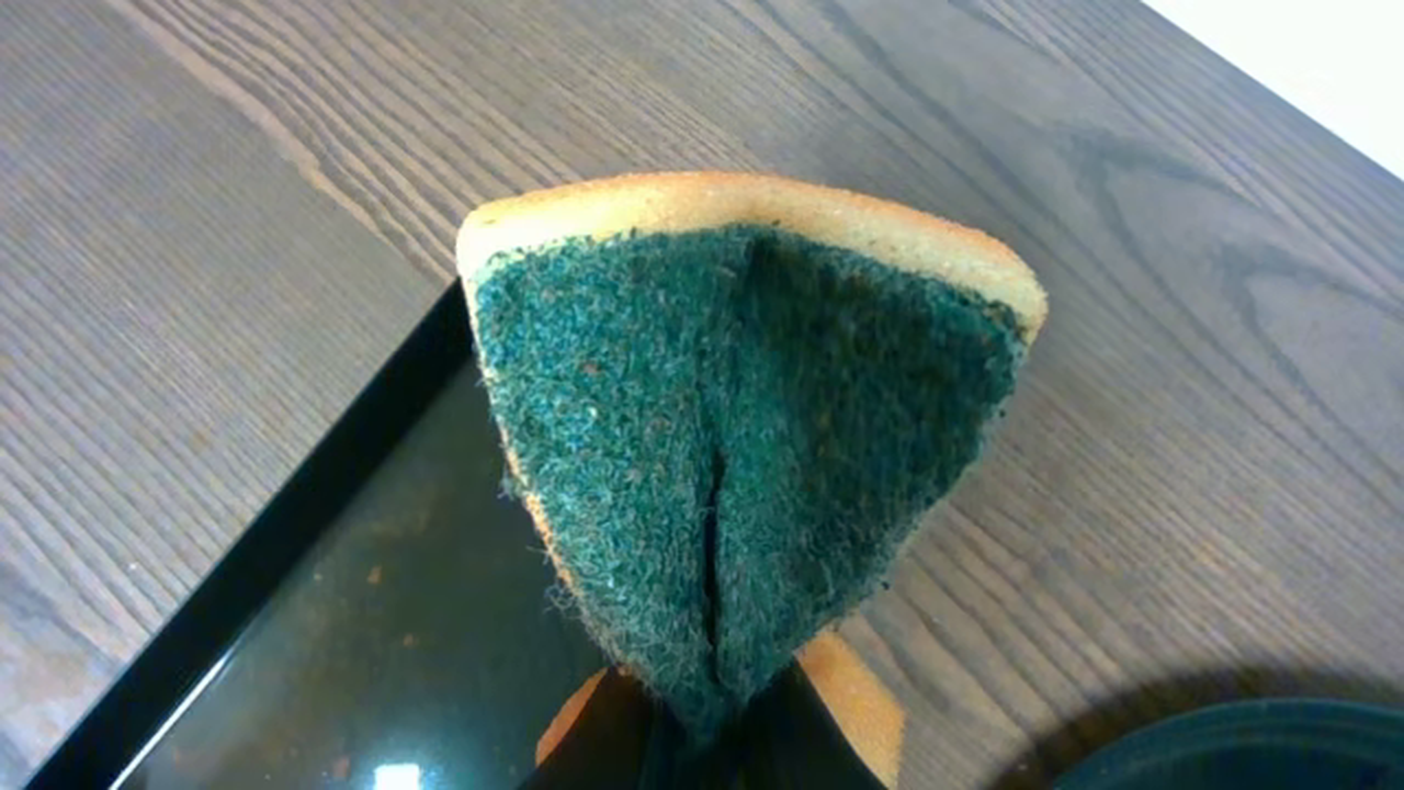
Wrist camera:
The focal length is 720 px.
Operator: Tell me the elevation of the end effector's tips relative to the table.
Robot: The tips are 198 mm up.
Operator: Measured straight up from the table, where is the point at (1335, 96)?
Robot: It's 19 mm up.
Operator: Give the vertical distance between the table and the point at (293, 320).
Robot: Its height is 0 mm.
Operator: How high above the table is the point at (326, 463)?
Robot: Its height is 31 mm.
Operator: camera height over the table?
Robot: It's 298 mm up.
